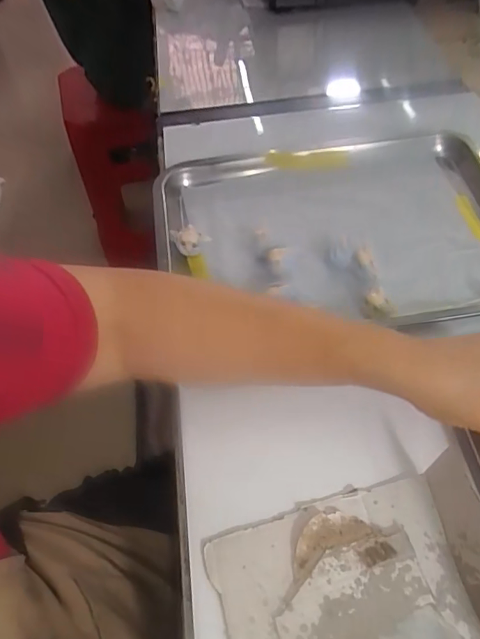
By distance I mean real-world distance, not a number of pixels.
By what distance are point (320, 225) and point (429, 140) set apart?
0.176 metres

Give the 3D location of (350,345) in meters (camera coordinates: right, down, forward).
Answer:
(0.069, 0.018, 0.289)

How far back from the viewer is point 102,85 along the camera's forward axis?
1.226m

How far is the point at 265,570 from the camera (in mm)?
291

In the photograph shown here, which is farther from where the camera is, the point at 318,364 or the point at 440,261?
the point at 440,261

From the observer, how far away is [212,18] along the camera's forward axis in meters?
1.045

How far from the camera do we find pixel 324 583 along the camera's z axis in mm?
278

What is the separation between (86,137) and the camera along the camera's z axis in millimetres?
1361

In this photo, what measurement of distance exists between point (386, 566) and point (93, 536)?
0.261 meters

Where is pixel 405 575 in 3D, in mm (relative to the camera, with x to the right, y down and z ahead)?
(108, 167, 274)

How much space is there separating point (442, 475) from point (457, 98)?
1.711 feet

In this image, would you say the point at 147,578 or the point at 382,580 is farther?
the point at 147,578

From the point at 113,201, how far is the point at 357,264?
1.249 m

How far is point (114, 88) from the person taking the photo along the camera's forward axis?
120.4 centimetres

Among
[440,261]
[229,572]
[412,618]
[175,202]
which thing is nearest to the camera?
[412,618]

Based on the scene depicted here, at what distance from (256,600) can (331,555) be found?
0.057m

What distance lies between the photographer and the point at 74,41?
1224 mm

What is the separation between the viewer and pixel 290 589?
0.916 ft

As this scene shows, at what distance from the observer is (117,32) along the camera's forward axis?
1.072 meters

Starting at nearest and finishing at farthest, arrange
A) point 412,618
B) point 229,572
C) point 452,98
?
point 412,618, point 229,572, point 452,98

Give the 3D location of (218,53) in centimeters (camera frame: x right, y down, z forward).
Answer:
(-3.3, -53.9, 112.5)

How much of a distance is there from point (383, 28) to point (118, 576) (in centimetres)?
99.3

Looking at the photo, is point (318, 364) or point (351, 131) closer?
point (318, 364)
